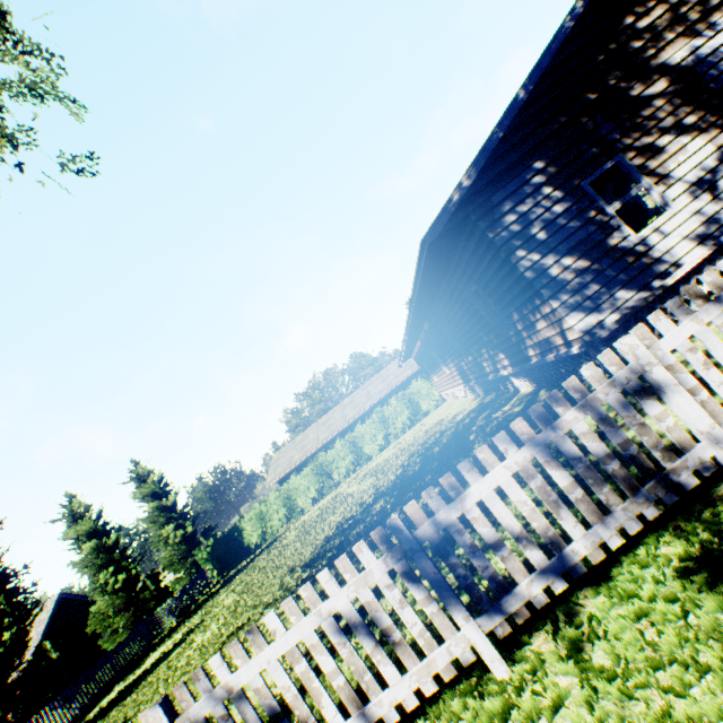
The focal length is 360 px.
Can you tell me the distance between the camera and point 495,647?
2.83 meters

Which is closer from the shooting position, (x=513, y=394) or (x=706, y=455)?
(x=706, y=455)

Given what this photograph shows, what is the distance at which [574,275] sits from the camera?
707 cm

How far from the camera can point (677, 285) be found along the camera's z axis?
22.9ft

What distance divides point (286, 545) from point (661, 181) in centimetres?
1956

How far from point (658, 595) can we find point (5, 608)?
23.6 meters

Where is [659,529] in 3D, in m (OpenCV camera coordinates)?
(2.54, 1.43, 3.08)

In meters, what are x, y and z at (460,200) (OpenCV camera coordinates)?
(1.89, -3.08, 6.92)

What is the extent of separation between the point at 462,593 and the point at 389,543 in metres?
1.92

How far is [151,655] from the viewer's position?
16.9 meters

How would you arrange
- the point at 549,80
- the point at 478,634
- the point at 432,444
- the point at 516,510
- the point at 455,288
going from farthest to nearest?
the point at 432,444
the point at 455,288
the point at 549,80
the point at 516,510
the point at 478,634

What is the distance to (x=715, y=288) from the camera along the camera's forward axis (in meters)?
3.08

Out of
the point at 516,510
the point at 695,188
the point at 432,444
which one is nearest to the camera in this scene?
the point at 516,510

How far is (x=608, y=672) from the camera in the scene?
7.38ft

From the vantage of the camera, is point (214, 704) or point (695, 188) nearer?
point (214, 704)

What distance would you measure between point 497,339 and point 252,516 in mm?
25209

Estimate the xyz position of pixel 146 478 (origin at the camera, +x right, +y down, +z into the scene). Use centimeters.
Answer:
(-1887, 1025, 3170)

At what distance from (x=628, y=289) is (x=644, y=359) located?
5066 mm

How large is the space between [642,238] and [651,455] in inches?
200

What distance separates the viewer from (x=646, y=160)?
7258 mm

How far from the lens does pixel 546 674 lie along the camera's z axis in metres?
2.57

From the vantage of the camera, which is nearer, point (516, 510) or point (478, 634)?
point (478, 634)

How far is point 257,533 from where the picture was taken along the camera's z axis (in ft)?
90.4
